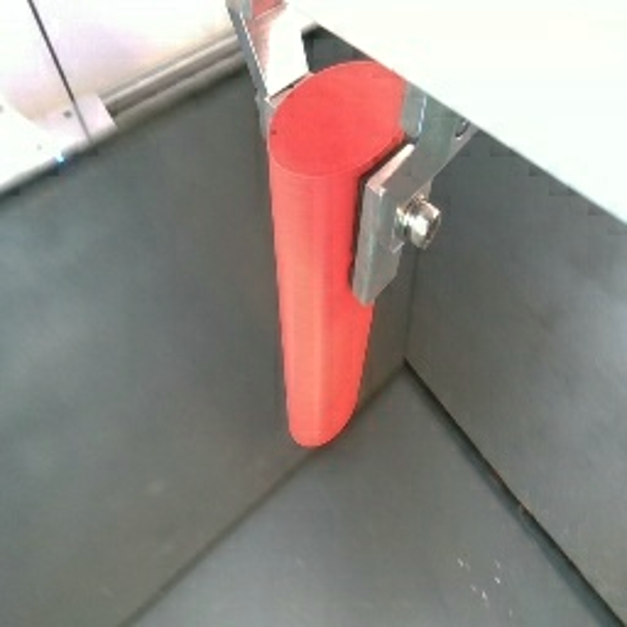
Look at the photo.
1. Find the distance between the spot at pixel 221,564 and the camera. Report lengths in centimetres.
Close to 27.5 centimetres.
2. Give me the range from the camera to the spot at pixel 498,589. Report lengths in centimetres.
25.7 centimetres or so.
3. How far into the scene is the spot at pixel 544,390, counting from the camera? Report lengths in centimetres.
26.6 centimetres.
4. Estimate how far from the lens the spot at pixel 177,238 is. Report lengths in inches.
Approximately 10.0 inches.
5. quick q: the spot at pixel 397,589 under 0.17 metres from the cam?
No.
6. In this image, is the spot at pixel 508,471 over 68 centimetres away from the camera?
No.
